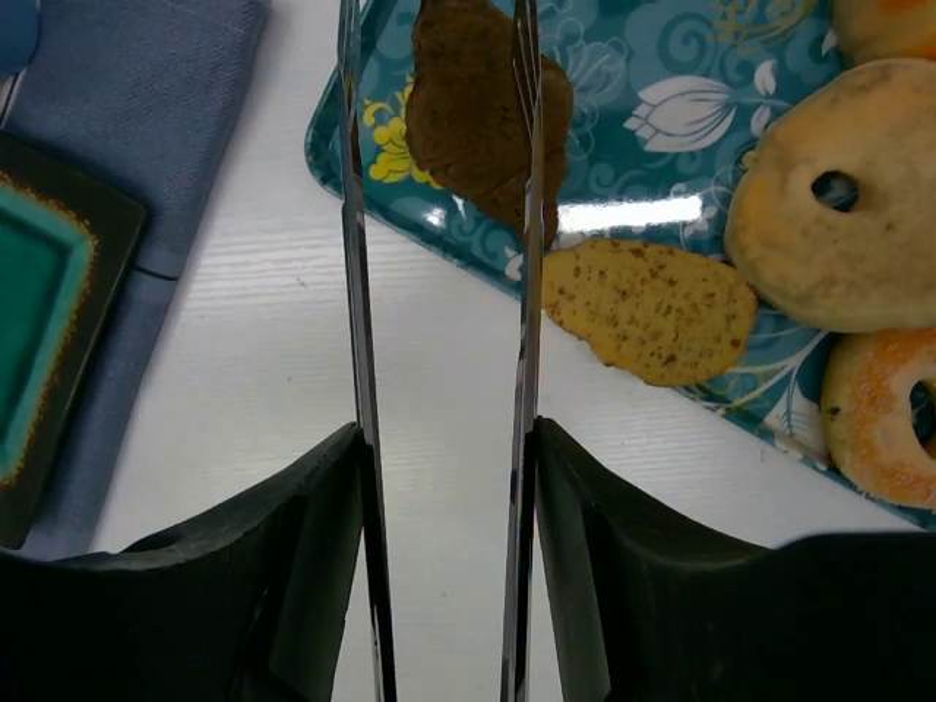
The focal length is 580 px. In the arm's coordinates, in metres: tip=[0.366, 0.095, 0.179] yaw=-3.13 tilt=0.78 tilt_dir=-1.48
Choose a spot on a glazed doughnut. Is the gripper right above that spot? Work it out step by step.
Glazed doughnut: at (885, 417)
Spot straight below the gripper: (486, 363)
Error right in the image ≈ 0.178 m
Error up in the image ≈ -0.021 m
Image right, in the arm's axes = (cos(yaw), sin(yaw)) = (cos(-3.13), sin(-3.13)) = (-1.000, -0.012)
Image up, in the arm's axes = (-sin(yaw), cos(yaw)) = (0.012, -1.000)
Move = error right × image right + error up × image up = 0.178 × (-1.000, -0.012) + (-0.021) × (0.012, -1.000) = (-0.178, 0.019) m
Target = tip + move = (0.366, 0.095) + (-0.178, 0.019) = (0.188, 0.114) m
Distance to move = √((-0.178)² + 0.019²) = 0.179 m
Lined up (within 0.02 m)? 0.179 ≥ 0.02, so no
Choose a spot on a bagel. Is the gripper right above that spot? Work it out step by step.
Bagel: at (841, 192)
Spot straight below the gripper: (486, 363)
Error right in the image ≈ 0.161 m
Error up in the image ≈ 0.078 m
Image right, in the arm's axes = (cos(yaw), sin(yaw)) = (cos(-3.13), sin(-3.13)) = (-1.000, -0.012)
Image up, in the arm's axes = (-sin(yaw), cos(yaw)) = (0.012, -1.000)
Move = error right × image right + error up × image up = 0.161 × (-1.000, -0.012) + 0.078 × (0.012, -1.000) = (-0.160, -0.080) m
Target = tip + move = (0.366, 0.095) + (-0.160, -0.080) = (0.206, 0.015) m
Distance to move = √((-0.160)² + (-0.080)²) = 0.179 m
Lined up (within 0.02 m)? 0.179 ≥ 0.02, so no
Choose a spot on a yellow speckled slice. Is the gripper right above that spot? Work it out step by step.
Yellow speckled slice: at (651, 307)
Spot straight below the gripper: (486, 363)
Error right in the image ≈ 0.077 m
Error up in the image ≈ 0.028 m
Image right, in the arm's axes = (cos(yaw), sin(yaw)) = (cos(-3.13), sin(-3.13)) = (-1.000, -0.012)
Image up, in the arm's axes = (-sin(yaw), cos(yaw)) = (0.012, -1.000)
Move = error right × image right + error up × image up = 0.077 × (-1.000, -0.012) + 0.028 × (0.012, -1.000) = (-0.077, -0.029) m
Target = tip + move = (0.366, 0.095) + (-0.077, -0.029) = (0.289, 0.066) m
Distance to move = √((-0.077)² + (-0.029)²) = 0.082 m
Lined up (within 0.02 m)? 0.082 ≥ 0.02, so no
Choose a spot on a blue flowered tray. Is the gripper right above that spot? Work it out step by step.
Blue flowered tray: at (644, 163)
Spot straight below the gripper: (486, 363)
Error right in the image ≈ 0.077 m
Error up in the image ≈ 0.096 m
Image right, in the arm's axes = (cos(yaw), sin(yaw)) = (cos(-3.13), sin(-3.13)) = (-1.000, -0.012)
Image up, in the arm's axes = (-sin(yaw), cos(yaw)) = (0.012, -1.000)
Move = error right × image right + error up × image up = 0.077 × (-1.000, -0.012) + 0.096 × (0.012, -1.000) = (-0.076, -0.097) m
Target = tip + move = (0.366, 0.095) + (-0.076, -0.097) = (0.290, -0.002) m
Distance to move = √((-0.076)² + (-0.097)²) = 0.123 m
Lined up (within 0.02 m)? 0.123 ≥ 0.02, so no
